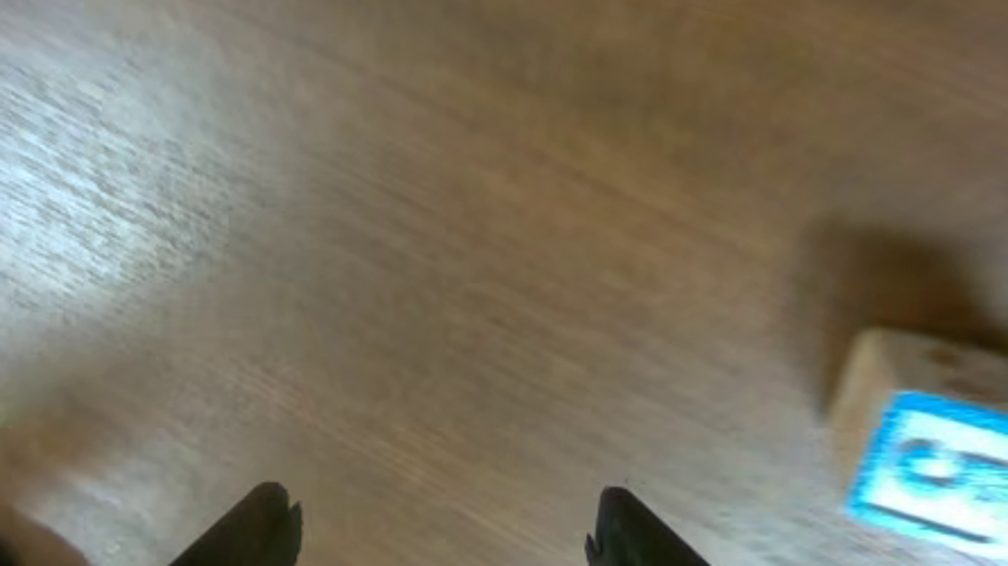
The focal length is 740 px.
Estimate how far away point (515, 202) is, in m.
0.184
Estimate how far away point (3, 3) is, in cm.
22.0
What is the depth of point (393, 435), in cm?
21.5
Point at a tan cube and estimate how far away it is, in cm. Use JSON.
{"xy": [957, 451], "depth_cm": 13.5}
